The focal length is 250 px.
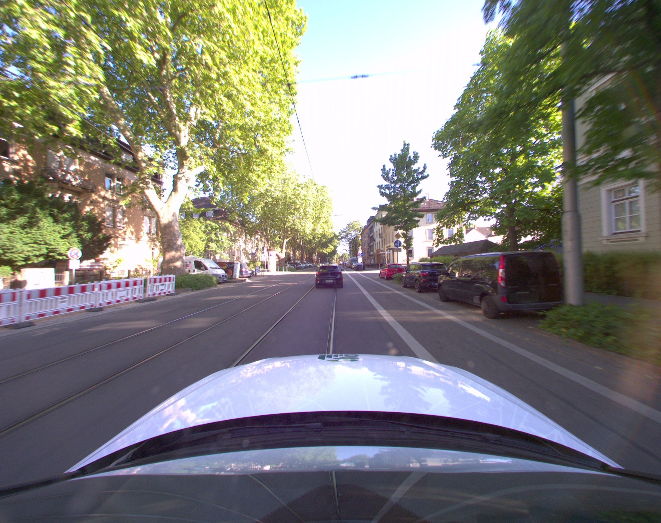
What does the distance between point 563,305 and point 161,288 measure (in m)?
18.5

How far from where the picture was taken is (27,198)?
1582cm

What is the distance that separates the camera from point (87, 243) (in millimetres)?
17993

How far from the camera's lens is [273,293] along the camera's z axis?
44.4 feet

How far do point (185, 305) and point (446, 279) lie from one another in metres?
10.4

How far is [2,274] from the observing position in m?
14.4

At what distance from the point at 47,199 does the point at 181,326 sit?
19435mm

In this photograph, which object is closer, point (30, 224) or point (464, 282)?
point (464, 282)

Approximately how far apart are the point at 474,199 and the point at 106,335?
65.7 feet

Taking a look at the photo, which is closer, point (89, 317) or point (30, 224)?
point (89, 317)

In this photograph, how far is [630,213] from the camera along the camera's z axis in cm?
914

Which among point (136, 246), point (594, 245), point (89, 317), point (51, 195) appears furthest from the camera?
point (136, 246)

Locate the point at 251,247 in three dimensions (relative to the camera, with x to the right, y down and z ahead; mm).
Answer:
(-20793, -3677, 66106)

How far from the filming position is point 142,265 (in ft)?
90.1

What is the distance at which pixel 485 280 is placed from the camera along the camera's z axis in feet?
22.4

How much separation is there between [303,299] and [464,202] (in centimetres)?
1450

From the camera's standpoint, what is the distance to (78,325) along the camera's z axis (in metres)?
7.42

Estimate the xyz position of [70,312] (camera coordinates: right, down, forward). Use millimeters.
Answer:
(-8878, 1702, 8647)

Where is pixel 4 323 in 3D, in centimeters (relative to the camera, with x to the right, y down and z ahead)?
(-888, 165, 693)

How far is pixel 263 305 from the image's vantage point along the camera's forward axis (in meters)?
9.27

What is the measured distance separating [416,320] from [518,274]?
2.80 m

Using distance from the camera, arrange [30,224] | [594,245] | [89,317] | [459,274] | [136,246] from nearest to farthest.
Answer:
[459,274] → [89,317] → [594,245] → [30,224] → [136,246]
